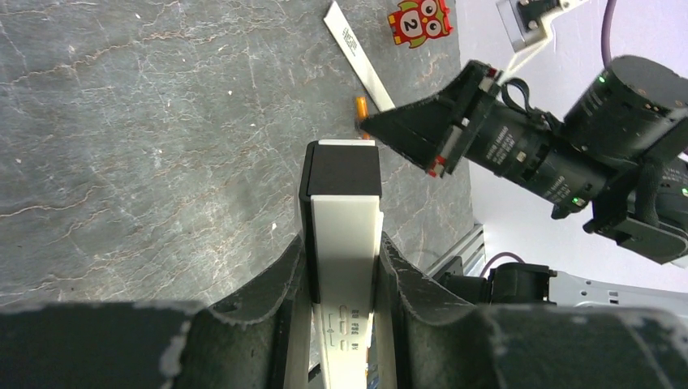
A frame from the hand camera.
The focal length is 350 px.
Prompt: What's the camera depth reading for the point at column 629, row 138?
Response: The distance between the lens and the point at column 629, row 138 is 23.3 centimetres.

Prompt: does the point at column 416, row 32 sit closer to the lens than the point at column 451, row 19 does
Response: Yes.

Prompt: how far apart the point at column 629, row 138 and the point at column 56, row 190
Response: The distance of the point at column 629, row 138 from the point at column 56, row 190 is about 32.8 centimetres.

Prompt: The point at column 56, row 190 is less than 30 centimetres from camera, true?
Response: Yes.

Prompt: How far is the point at column 562, row 151 from me, looking through this camera?
Response: By my estimate, the point at column 562, row 151 is 27.5 centimetres from the camera.

Prompt: please estimate depth for the point at column 580, row 34
Response: The photo places the point at column 580, row 34 at a depth of 63.9 centimetres.

